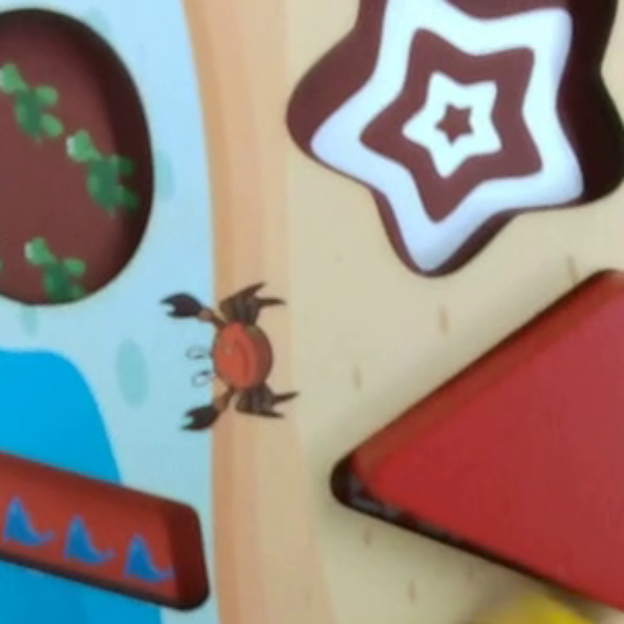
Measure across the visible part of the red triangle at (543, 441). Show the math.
Real size ≈ 3.0 cm
Edges: (498, 559), (609, 272)
Apparent size = √((609 − 498)² + (559 − 272)²) = 308 px
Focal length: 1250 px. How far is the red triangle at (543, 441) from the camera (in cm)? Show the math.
Depth = focal length × real size ÷ apparent size = 1250 × 3.0 ÷ 308 = 12.2 cm
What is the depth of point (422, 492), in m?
0.121
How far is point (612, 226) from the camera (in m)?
0.123
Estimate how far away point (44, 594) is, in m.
0.130
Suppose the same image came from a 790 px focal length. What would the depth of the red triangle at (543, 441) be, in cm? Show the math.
Depth = focal length × real size ÷ apparent size = 790 × 3.0 ÷ 308 = 7.7 cm
